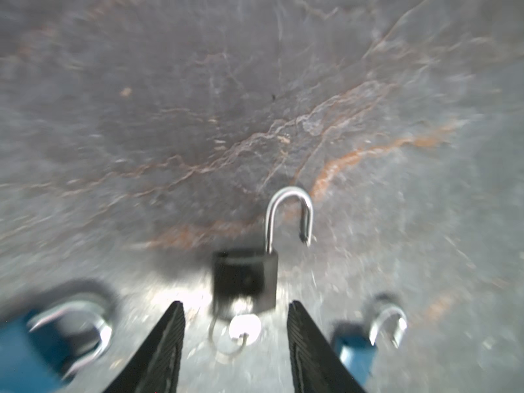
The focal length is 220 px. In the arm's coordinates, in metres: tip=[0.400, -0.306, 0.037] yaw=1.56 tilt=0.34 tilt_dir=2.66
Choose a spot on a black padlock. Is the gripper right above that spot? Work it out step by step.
Black padlock: at (243, 279)
Where the gripper would land: (228, 299)
Error right in the image ≈ 0.007 m
Error up in the image ≈ 0.010 m
Image right, in the arm's axes = (cos(yaw), sin(yaw)) = (cos(1.56), sin(1.56)) = (0.011, 1.000)
Image up, in the arm's axes = (-sin(yaw), cos(yaw)) = (-1.000, 0.011)
Move = error right × image right + error up × image up = 0.007 × (0.011, 1.000) + 0.010 × (-1.000, 0.011) = (-0.010, 0.007) m
Target = tip + move = (0.400, -0.306) + (-0.010, 0.007) = (0.390, -0.299) m
Length of the move = √((-0.010)² + 0.007²) = 0.012 m
Lined up (within 0.02 m)? 0.012 < 0.02, so yes
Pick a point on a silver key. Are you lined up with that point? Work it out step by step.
Silver key: at (245, 328)
Where the gripper would land: (228, 299)
Error right in the image ≈ 0.009 m
Error up in the image ≈ -0.020 m
Image right, in the arm's axes = (cos(yaw), sin(yaw)) = (cos(1.56), sin(1.56)) = (0.011, 1.000)
Image up, in the arm's axes = (-sin(yaw), cos(yaw)) = (-1.000, 0.011)
Move = error right × image right + error up × image up = 0.009 × (0.011, 1.000) + (-0.020) × (-1.000, 0.011) = (0.020, 0.009) m
Target = tip + move = (0.400, -0.306) + (0.020, 0.009) = (0.420, -0.297) m
Length of the move = √(0.020² + 0.009²) = 0.022 m
Lined up (within 0.02 m)? 0.022 ≥ 0.02, so no
